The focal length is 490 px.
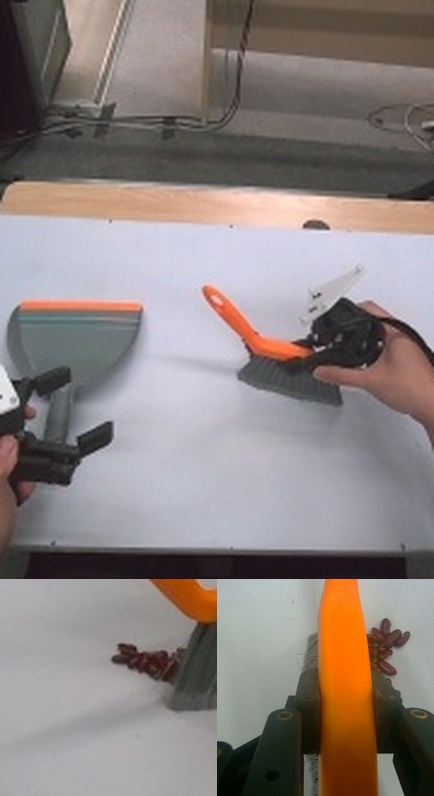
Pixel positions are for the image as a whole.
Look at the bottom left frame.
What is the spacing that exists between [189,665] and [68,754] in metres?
0.105

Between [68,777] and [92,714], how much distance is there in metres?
0.056

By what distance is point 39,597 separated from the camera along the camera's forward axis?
40.8 centimetres

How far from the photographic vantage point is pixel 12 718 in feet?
0.890

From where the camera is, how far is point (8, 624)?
0.360 m

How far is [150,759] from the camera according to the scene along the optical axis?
265 mm

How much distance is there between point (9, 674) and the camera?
0.307m

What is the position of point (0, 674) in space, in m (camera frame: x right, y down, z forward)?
(-0.066, -0.008, 0.305)

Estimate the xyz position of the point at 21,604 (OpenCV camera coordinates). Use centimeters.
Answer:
(-6.8, -6.5, 39.0)

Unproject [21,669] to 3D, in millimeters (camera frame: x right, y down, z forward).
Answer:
(-55, -11, 313)

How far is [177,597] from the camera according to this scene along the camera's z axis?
28.7 centimetres

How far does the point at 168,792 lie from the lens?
245 millimetres

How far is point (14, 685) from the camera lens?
0.297 meters

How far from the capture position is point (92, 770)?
0.248 metres
